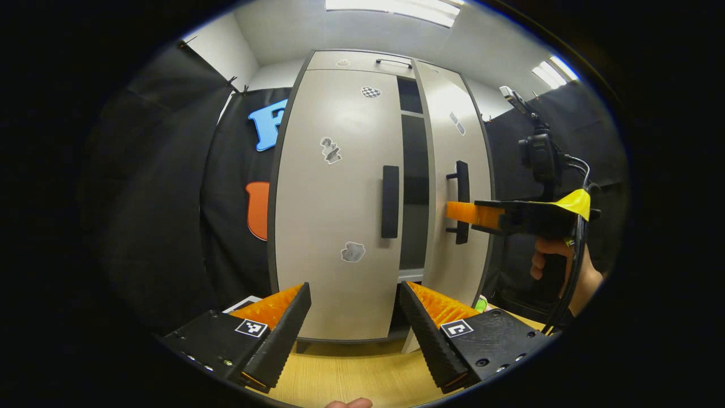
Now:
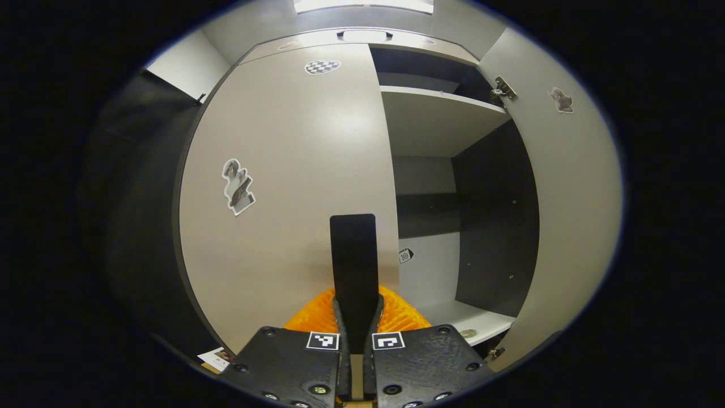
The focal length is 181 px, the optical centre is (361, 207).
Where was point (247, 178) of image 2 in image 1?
[336, 147]
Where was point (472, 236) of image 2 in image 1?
hidden
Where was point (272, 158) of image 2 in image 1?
[351, 141]
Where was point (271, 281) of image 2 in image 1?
[344, 196]
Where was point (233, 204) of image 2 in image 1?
[328, 159]
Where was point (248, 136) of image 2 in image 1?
[336, 127]
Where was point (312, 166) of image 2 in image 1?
[371, 148]
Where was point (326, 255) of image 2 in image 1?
[374, 184]
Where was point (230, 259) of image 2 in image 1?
[321, 186]
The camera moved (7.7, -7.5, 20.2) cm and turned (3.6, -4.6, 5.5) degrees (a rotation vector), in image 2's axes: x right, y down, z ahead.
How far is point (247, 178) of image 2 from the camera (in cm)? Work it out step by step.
Match in image 1: (336, 147)
Lens distortion: too large to triangulate
Depth by eye ≈ 14.5 cm
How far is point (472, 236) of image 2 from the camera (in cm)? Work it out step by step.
Match in image 1: hidden, so can't triangulate
Depth by eye ≈ 40.3 cm
